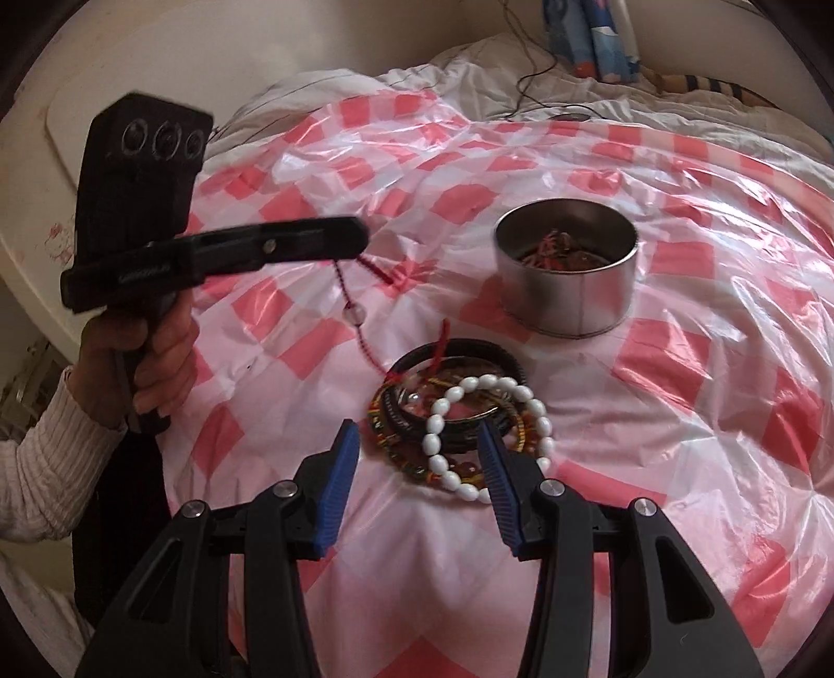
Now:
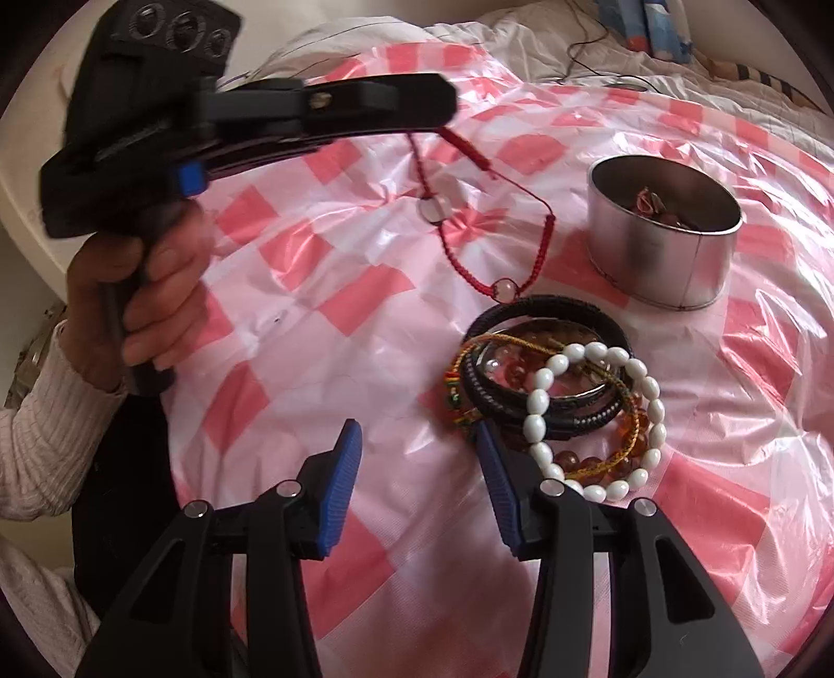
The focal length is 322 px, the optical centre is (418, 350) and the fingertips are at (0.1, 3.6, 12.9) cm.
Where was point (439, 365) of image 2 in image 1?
[368, 400]
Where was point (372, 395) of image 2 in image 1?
[319, 425]
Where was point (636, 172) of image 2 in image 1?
[547, 216]
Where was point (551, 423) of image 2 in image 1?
[449, 439]
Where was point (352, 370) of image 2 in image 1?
[304, 406]
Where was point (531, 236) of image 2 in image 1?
[454, 284]
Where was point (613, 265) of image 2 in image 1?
[517, 306]
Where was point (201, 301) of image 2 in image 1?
[192, 361]
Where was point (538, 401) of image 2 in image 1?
[435, 424]
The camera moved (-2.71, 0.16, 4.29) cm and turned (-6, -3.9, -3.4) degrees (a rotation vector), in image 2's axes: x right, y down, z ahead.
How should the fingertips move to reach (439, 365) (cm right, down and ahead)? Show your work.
In image 1: (368, 400)
Lens distortion: small
Without the rotation = (368, 400) rotated by (6, 3.9, 3.4) degrees = (389, 363)
Disparity in x = 389 - 439 = -50 px
Pixels from centre = 389 - 418 = -29 px
Depth = (focal length * move right - pixels from centre * move ahead) / disparity = (322 * (-2.71) - (-29) * 4.29) / (-50) = (-872.62 - (-124.41)) / (-50) = -748.21 / (-50) = 15.0 cm
Right of the camera = (x - centre x) * depth / focal length = (439 - 418) * 15.0 / 322 = 1.0 cm
Down from the camera = (y - centre y) * depth / focal length = (365 - 350) * 15.0 / 322 = 0.7 cm
Offset = (right, down, depth) - fingertips = (1.0, 0.7, 15.0) - (0.1, 3.6, 12.9) = (0.9, -2.9, 2.1) cm
Between the fingers? no
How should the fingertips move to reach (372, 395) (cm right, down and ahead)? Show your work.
In image 1: (319, 425)
Lens distortion: too large to triangulate
Depth: about 15.0 cm
Right of the camera = (x - centre x) * depth / focal length = (372 - 418) * 15.0 / 322 = -2.1 cm
Down from the camera = (y - centre y) * depth / focal length = (395 - 350) * 15.0 / 322 = 2.1 cm
Offset = (right, down, depth) - fingertips = (-2.1, 2.1, 15.0) - (0.1, 3.6, 12.9) = (-2.2, -1.5, 2.1) cm
Between the fingers? no
